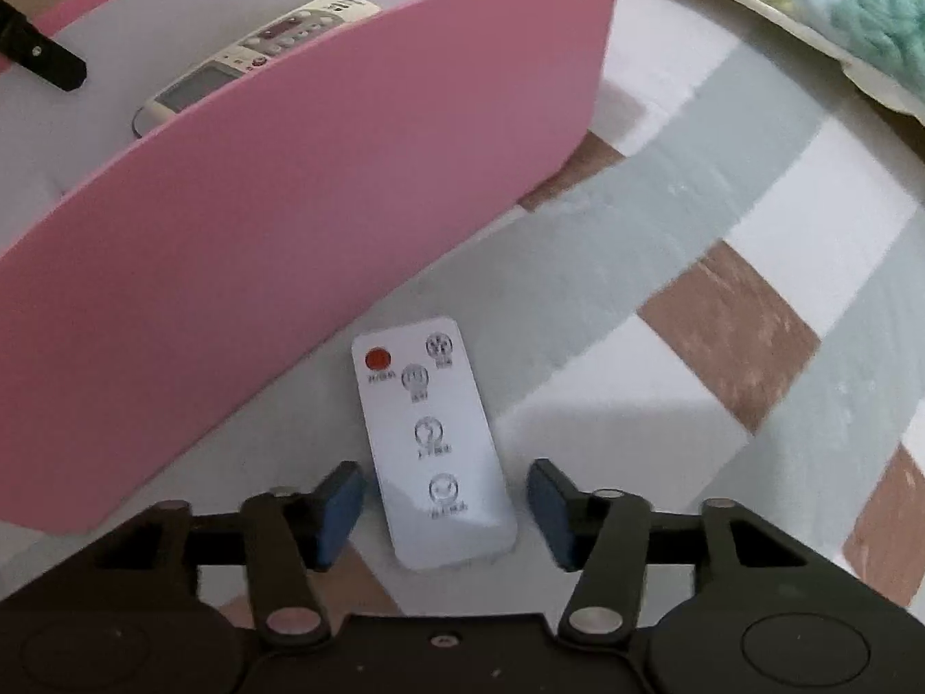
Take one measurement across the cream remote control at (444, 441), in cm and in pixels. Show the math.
True size ≈ 4.0 cm
Edge pixels: (373, 457), (489, 431)
Size in pixels = √((489 − 373)² + (457 − 431)²) = 119 px
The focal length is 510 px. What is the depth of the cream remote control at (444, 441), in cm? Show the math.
Depth = focal length × true size ÷ size in pixels = 510 × 4.0 ÷ 119 = 17.1 cm
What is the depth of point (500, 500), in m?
0.162
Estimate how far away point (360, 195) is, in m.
0.147
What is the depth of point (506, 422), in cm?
17.4
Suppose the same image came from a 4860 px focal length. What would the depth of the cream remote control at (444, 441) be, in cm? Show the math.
Depth = focal length × true size ÷ size in pixels = 4860 × 4.0 ÷ 119 = 163.4 cm
